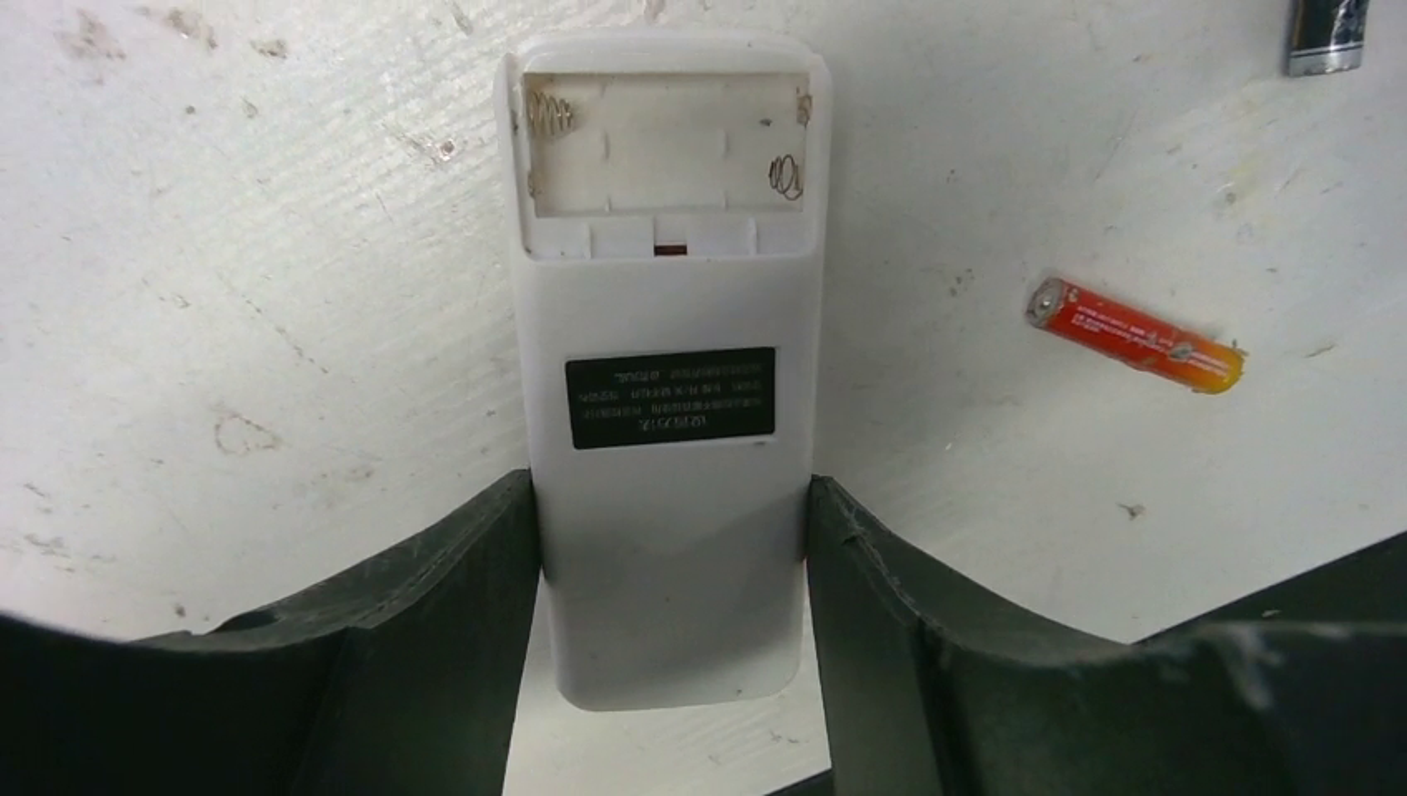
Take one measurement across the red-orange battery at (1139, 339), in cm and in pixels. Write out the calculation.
Real size ≈ 4.5 cm
Edge pixels: (1032, 296), (1236, 379)
Apparent size = √((1236 − 1032)² + (379 − 296)²) = 220 px
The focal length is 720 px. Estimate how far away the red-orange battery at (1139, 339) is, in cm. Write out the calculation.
Distance = focal length × real size ÷ apparent size = 720 × 4.5 ÷ 220 = 14.7 cm
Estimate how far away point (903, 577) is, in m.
0.089
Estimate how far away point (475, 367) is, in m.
0.145
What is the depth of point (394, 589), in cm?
8.5
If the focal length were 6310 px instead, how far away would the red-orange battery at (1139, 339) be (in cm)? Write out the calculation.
Distance = focal length × real size ÷ apparent size = 6310 × 4.5 ÷ 220 = 129.1 cm
